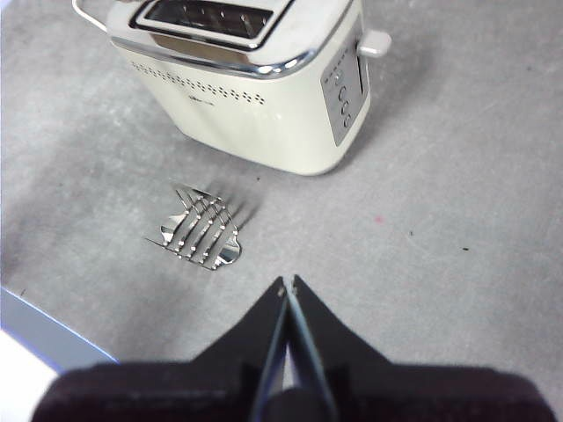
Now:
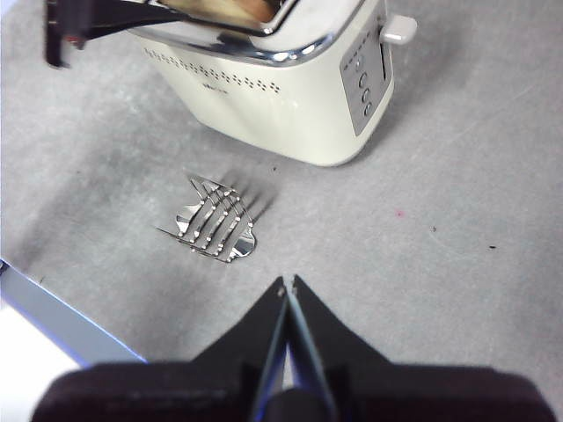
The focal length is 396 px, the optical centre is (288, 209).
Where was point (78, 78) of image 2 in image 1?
[60, 92]
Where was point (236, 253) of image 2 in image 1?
[221, 261]
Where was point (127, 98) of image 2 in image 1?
[110, 112]
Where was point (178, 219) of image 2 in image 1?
[162, 229]
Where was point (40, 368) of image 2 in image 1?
[21, 382]
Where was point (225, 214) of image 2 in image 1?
[210, 223]
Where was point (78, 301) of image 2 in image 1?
[61, 313]
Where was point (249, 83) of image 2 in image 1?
[235, 95]
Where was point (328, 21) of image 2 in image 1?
[310, 37]
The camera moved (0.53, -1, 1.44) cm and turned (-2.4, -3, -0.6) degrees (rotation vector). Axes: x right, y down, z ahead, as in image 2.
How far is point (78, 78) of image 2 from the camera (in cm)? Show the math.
Same point in image 1: (60, 92)
Lens distortion: small
With the camera's turn undone = (60, 92) rotated by (2.4, 3, 0.6) degrees = (85, 75)
Shift in x = 85 - 78 = 7 px, too small to triangulate
Estimated depth ≈ 66.4 cm
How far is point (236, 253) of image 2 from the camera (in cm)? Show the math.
Same point in image 1: (221, 261)
Lens distortion: small
With the camera's turn undone = (221, 261) rotated by (2.4, 3, 0.6) degrees = (242, 243)
Shift in y = 243 - 253 = -10 px
Pixels from centre = 243 - 209 = 34 px
Depth = (focal length * move down - pixels from centre * move ahead) / shift = (396 * (-1) - 34 * 1.44) / (-10) = (-396 - 48.96) / (-10) = -444.96 / (-10) = 44.5 cm
